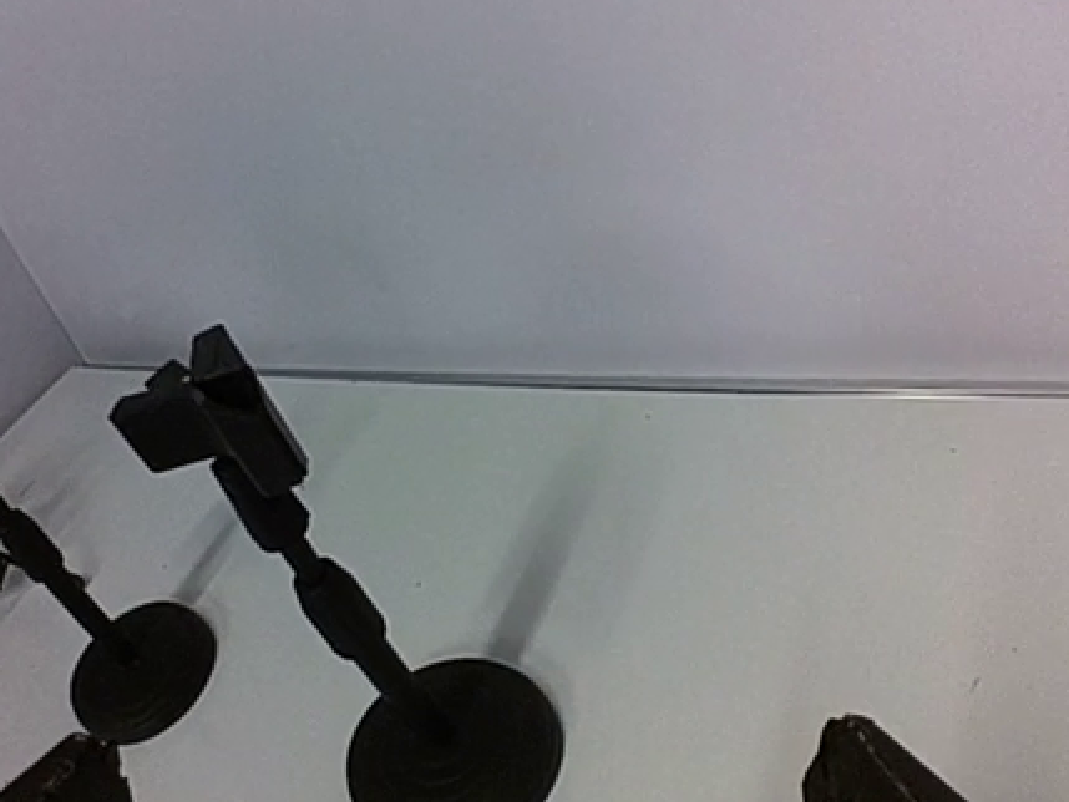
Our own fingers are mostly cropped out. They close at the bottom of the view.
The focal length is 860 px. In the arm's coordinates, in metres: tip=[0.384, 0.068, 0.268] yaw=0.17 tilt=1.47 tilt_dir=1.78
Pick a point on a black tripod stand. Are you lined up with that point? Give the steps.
Black tripod stand: pixel (452, 763)
Going straight down, the gripper lands: below the image
Error right in the image ≈ -0.096 m
Error up in the image ≈ 0.161 m
Image right, in the arm's axes = (cos(yaw), sin(yaw)) = (cos(0.17), sin(0.17)) = (0.986, 0.169)
Image up, in the arm's axes = (-sin(yaw), cos(yaw)) = (-0.169, 0.986)
Move = error right × image right + error up × image up = -0.096 × (0.986, 0.169) + 0.161 × (-0.169, 0.986) = (-0.122, 0.143) m
Goal = tip + move = (0.384, 0.068) + (-0.122, 0.143) = (0.262, 0.211) m
Distance to move = √((-0.122)² + 0.143²) = 0.188 m
Lined up (within 0.02 m)? 0.188 ≥ 0.02, so no
